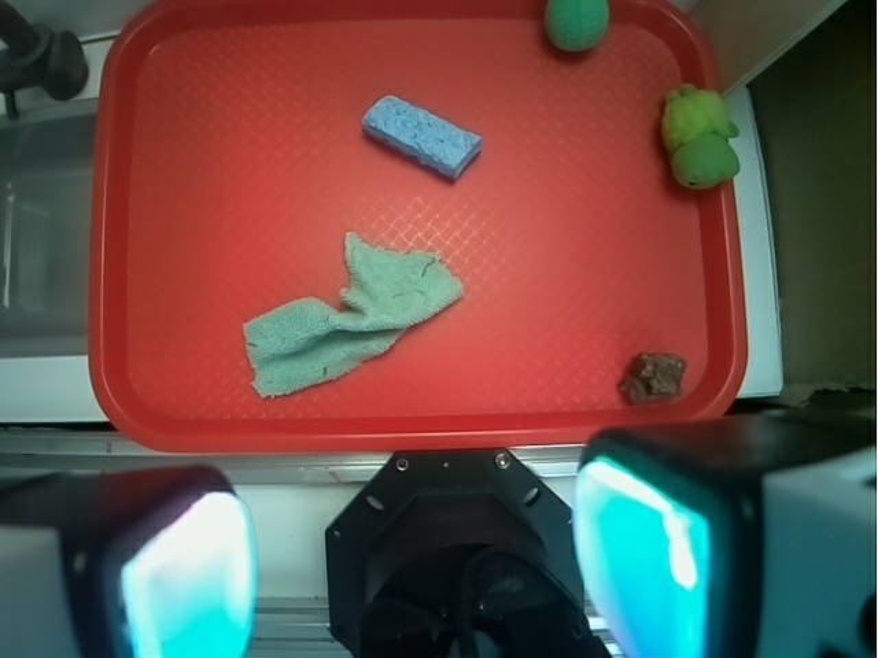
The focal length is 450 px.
How far from the camera would you say the pale teal cloth is? Report lengths in m. A rough figure will do. Reply in plain English.
The pale teal cloth sits about 0.26m away.
will need to grip the blue sponge, how wide is it
Report lengths in m. A rough figure will do. Reply in plain English.
I'd estimate 0.03m.
Now find how far the pale teal cloth seen at (350,320) is from the blue sponge seen at (423,135). Report lengths in m. A rough figure will do. Reply in plain English.
Roughly 0.12m.
Figure out the length of the blue sponge. Report lengths in m. A rough figure will do. Reply in plain English.
I'd say 0.07m.
What's the distance from my viewpoint to the red tray? Report lengths in m. A rough figure will do. Reply in plain English.
About 0.28m.
